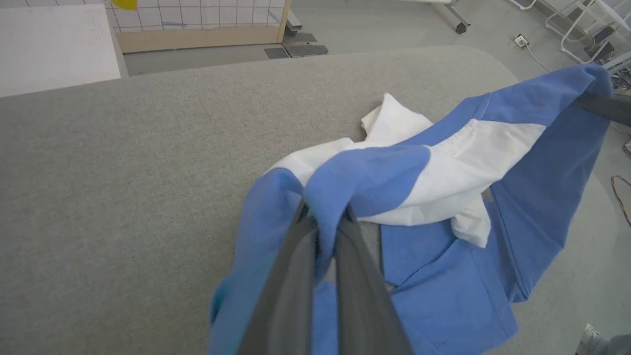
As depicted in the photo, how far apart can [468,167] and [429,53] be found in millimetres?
329

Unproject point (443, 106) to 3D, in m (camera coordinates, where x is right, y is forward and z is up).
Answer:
(0.197, 0.370, 0.097)

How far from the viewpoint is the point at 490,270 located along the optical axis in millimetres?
252

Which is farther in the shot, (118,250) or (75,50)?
(75,50)

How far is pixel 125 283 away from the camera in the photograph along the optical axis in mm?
150

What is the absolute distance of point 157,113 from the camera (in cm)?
21.1

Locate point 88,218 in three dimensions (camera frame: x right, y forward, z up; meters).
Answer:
(-0.154, 0.159, -0.034)

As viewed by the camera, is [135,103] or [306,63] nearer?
[135,103]

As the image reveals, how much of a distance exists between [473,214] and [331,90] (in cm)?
21.0

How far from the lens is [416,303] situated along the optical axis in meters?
0.206

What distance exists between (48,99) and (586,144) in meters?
0.513

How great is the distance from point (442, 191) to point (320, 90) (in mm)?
174

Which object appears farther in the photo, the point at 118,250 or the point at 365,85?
the point at 365,85

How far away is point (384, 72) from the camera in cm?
35.9

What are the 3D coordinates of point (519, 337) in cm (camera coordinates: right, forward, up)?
(21.6, 24.2, -17.8)

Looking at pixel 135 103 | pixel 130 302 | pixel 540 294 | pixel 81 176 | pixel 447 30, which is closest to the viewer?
pixel 130 302

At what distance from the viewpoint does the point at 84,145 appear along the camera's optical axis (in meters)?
0.179

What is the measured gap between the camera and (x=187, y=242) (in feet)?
0.561

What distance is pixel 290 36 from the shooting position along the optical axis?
91.3cm

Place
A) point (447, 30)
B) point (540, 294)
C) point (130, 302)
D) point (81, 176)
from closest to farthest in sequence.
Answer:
point (130, 302) < point (81, 176) < point (540, 294) < point (447, 30)

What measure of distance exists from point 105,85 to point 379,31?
49.75 inches

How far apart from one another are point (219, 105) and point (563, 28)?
374.9 cm

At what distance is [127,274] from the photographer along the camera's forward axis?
153mm
